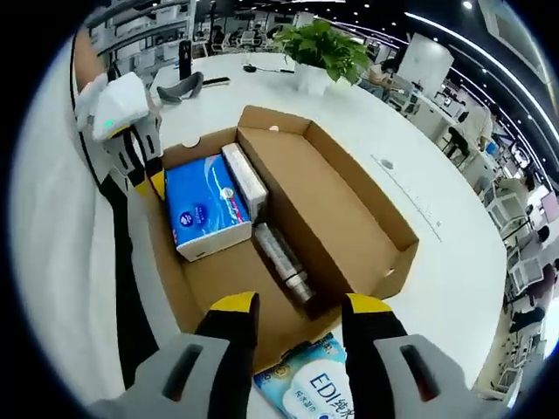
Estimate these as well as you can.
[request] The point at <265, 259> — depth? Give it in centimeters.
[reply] roughly 24.4 cm
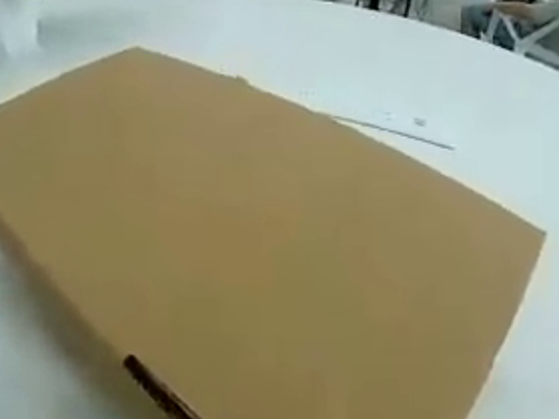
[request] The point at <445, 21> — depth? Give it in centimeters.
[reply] roughly 262.9 cm
